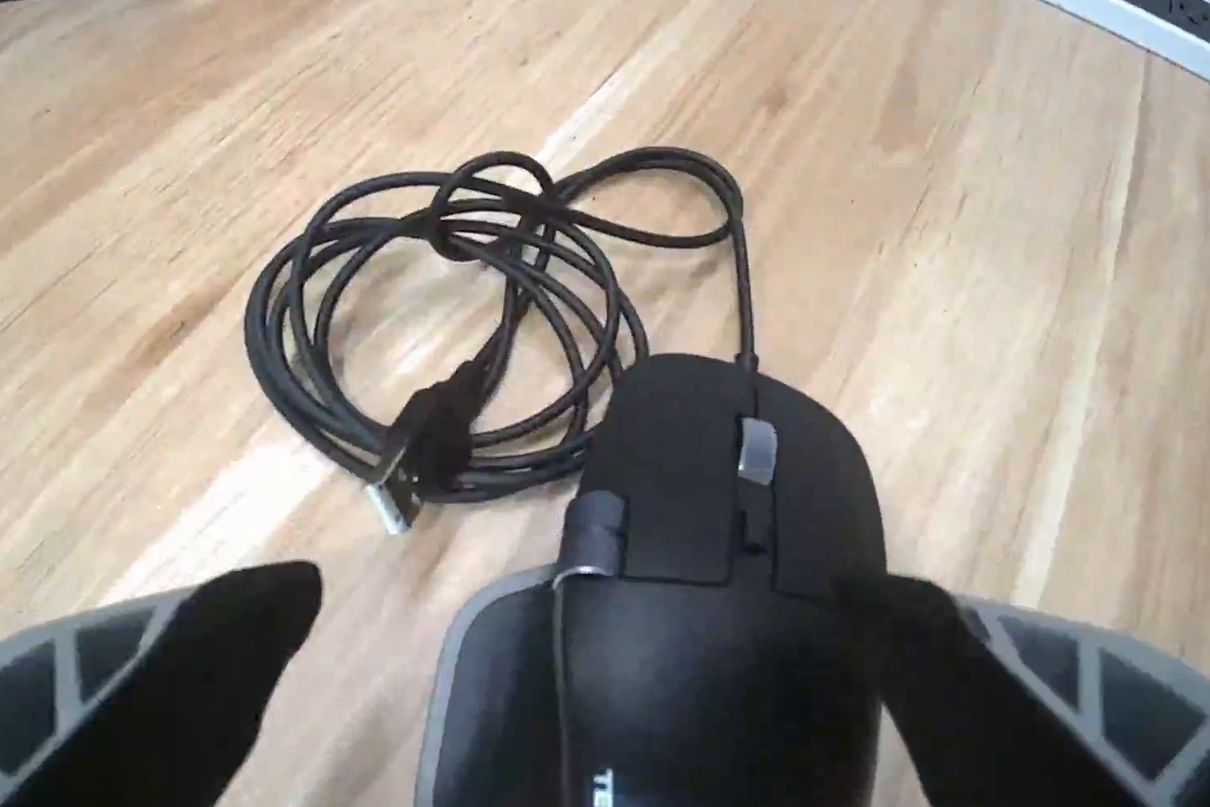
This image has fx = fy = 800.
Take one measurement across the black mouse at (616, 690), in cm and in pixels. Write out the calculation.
Actual size ≈ 7.9 cm
Edge pixels: (441, 658), (877, 738)
Size in the image = √((877 - 441)² + (738 - 658)²) = 443 px
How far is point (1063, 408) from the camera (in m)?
0.20
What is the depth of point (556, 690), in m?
0.12
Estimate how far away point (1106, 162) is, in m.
0.27
